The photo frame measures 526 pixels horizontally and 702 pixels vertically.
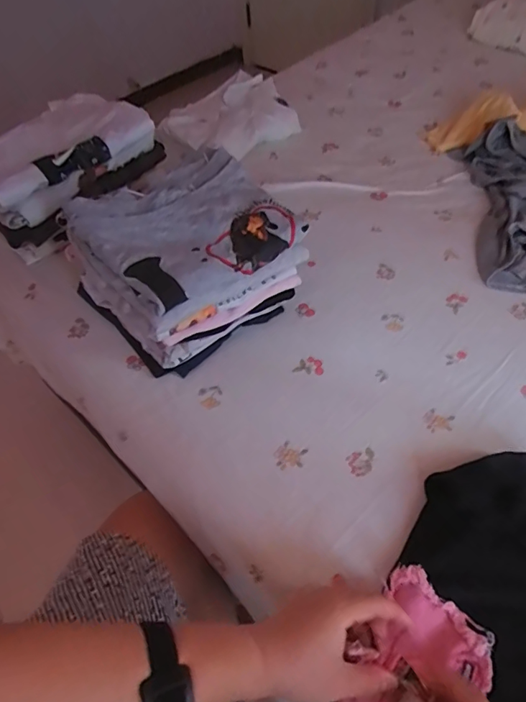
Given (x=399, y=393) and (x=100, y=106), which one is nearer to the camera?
(x=399, y=393)

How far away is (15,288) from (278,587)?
618mm

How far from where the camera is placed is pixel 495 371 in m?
0.601

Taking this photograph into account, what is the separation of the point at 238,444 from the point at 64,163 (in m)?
0.486

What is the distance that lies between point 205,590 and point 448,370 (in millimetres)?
411

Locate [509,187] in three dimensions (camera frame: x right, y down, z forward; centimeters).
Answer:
(41.8, -27.7, 80.3)

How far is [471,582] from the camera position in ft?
1.392

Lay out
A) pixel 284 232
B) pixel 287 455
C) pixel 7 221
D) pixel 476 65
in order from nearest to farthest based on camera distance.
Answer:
pixel 287 455 < pixel 284 232 < pixel 7 221 < pixel 476 65

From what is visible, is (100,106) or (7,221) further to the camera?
(100,106)

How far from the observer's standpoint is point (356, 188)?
2.766 feet

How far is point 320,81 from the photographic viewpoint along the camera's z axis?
1061 millimetres

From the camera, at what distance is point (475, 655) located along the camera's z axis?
39.7 cm

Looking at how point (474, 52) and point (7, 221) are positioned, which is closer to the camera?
point (7, 221)

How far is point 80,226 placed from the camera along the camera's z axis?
0.574 meters

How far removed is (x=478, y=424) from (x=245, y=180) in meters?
0.438

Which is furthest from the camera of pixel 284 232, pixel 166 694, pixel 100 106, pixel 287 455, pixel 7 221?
pixel 100 106

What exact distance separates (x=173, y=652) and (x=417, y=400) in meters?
0.376

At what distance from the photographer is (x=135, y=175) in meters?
0.786

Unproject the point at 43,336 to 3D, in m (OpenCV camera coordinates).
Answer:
(-0.315, -0.020, 0.680)

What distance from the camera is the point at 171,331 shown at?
1.792 ft

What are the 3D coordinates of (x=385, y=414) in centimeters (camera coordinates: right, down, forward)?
(14.5, 7.5, 56.2)

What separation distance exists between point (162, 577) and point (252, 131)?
0.779 m

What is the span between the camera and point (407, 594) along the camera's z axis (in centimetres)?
42.7
